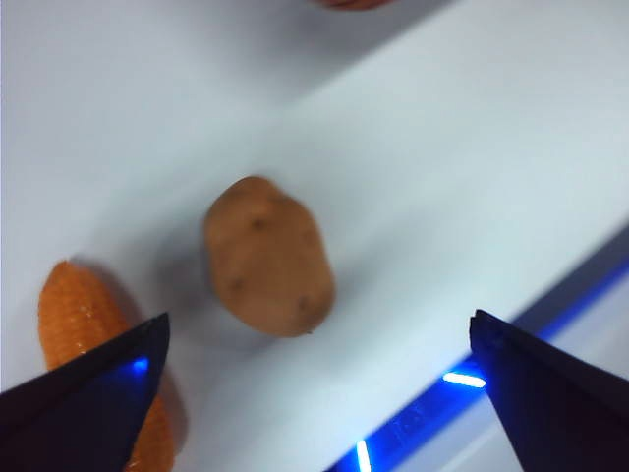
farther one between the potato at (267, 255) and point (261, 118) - point (261, 118)
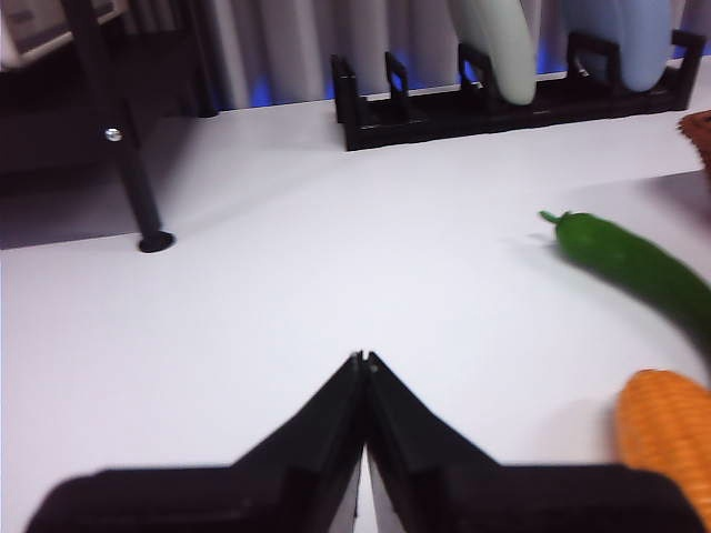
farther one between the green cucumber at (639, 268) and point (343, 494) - the green cucumber at (639, 268)
